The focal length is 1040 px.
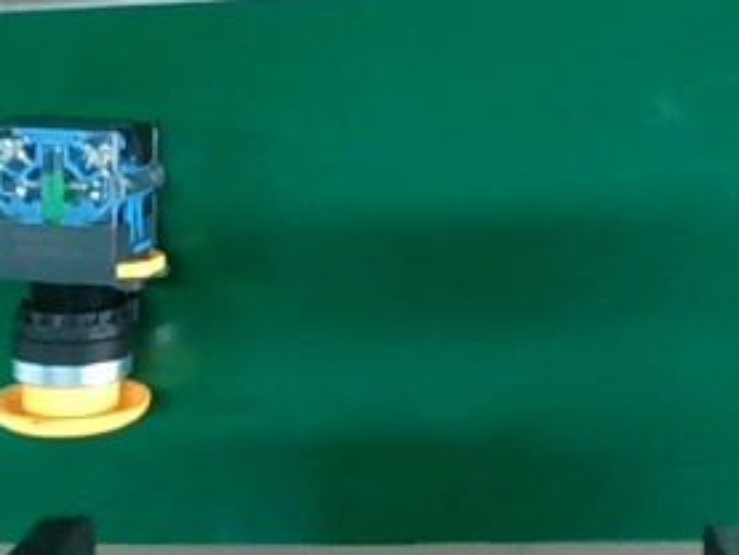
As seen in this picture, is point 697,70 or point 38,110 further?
point 38,110

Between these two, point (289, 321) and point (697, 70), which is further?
point (289, 321)

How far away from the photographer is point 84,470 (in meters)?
0.30

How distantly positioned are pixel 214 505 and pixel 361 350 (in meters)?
0.06

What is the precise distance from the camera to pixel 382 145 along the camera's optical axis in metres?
0.27

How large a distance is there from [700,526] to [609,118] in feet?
0.36

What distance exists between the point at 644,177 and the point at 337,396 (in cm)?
9.9

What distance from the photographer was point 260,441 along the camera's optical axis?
0.941 ft

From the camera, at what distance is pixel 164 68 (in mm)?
270

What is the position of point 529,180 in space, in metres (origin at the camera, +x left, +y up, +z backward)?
(-0.041, 0.025, -0.260)

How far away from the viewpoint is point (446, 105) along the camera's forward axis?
0.26m

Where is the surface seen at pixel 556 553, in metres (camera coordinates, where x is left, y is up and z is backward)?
(-0.064, -0.093, -0.356)

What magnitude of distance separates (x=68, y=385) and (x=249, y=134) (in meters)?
0.08

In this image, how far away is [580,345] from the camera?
26.7cm

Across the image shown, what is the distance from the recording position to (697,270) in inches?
10.16

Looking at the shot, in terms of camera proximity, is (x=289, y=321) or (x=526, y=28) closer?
(x=526, y=28)

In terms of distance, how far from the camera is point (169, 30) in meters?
0.27

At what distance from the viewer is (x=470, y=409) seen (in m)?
0.28

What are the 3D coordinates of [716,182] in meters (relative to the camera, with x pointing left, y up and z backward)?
(-0.088, 0.024, -0.253)

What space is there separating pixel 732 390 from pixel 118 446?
165 mm
